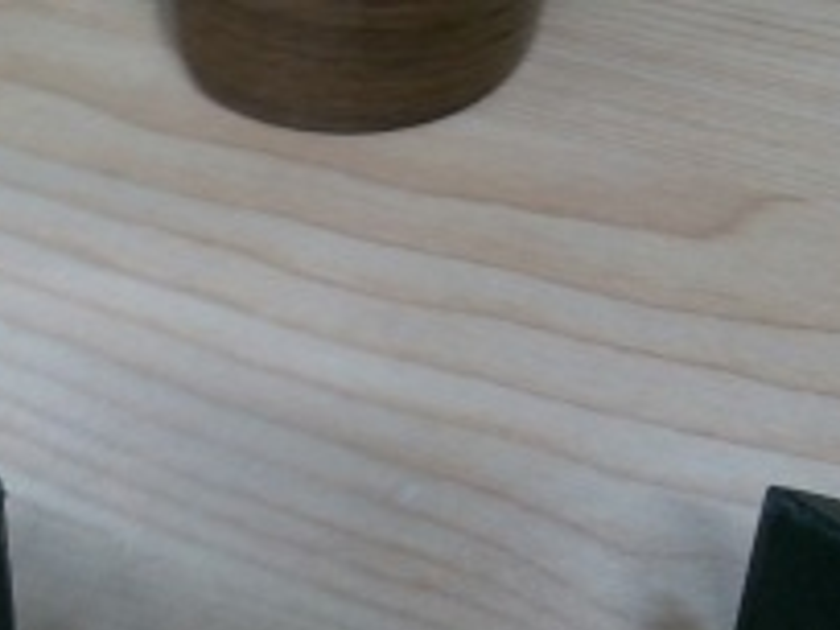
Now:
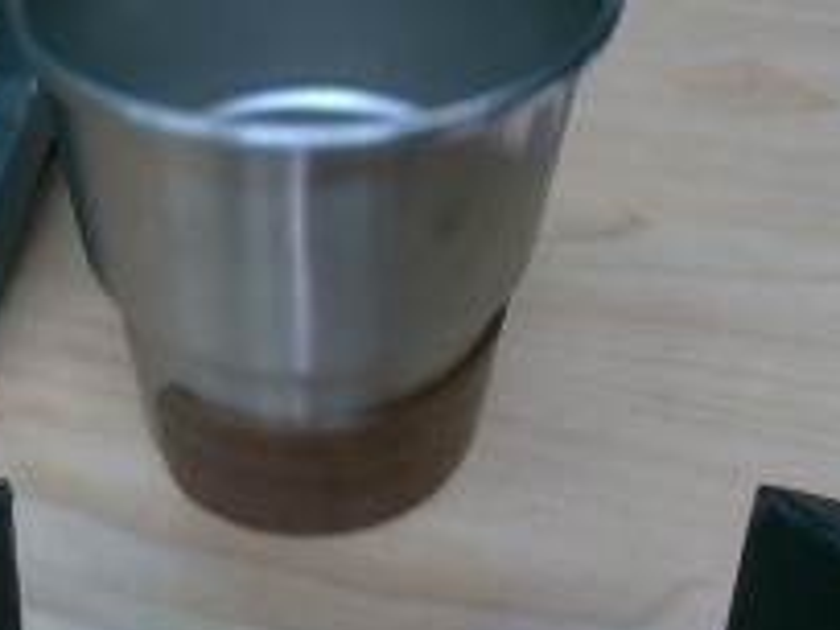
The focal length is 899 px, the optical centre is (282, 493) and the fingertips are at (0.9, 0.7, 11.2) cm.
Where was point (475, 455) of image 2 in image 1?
[530, 66]
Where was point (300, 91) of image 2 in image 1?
out of view
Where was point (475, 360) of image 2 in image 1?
out of view
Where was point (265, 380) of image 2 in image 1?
out of view
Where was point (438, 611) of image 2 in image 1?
[480, 211]
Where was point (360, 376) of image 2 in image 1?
out of view
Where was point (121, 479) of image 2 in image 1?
[125, 74]
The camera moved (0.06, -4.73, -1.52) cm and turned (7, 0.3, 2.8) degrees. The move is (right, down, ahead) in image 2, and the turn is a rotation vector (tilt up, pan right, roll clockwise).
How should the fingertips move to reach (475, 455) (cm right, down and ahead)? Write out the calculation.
Match in image 1: (530, 66)
Lens distortion: small
With the camera's turn undone = (530, 66) rotated by (-7, -0.3, -2.8) degrees = (496, 184)
Parallax in y = 184 - 455 = -271 px
Pixels from centre = 184 - 493 = -309 px
Depth = (focal length * move down - pixels from centre * move ahead) / parallax = (899 * (-4.73) - (-309) * (-1.52)) / (-271) = (-4252.27 - 469.68) / (-271) = -4721.95 / (-271) = 17.4 cm
Right of the camera = (x - centre x) * depth / focal length = (475 - 282) * 17.4 / 899 = 3.7 cm
Down from the camera = (y - centre y) * depth / focal length = (455 - 493) * 17.4 / 899 = -0.7 cm
Offset = (right, down, depth) - fingertips = (3.7, -0.7, 17.4) - (0.9, 0.7, 11.2) = (2.8, -1.4, 6.2) cm
Between the fingers? no
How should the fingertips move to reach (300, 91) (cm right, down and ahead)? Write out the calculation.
Match in image 1: out of view, so can't triangulate
Depth by eye ≈ 15.5 cm
Right of the camera = (x - centre x) * depth / focal length = (300 - 282) * 15.5 / 899 = 0.3 cm
Down from the camera = (y - centre y) * depth / focal length = (91 - 493) * 15.5 / 899 = -6.9 cm
Offset = (right, down, depth) - fingertips = (0.3, -6.9, 15.5) - (0.9, 0.7, 11.2) = (-0.6, -7.6, 4.3) cm
Between the fingers? no
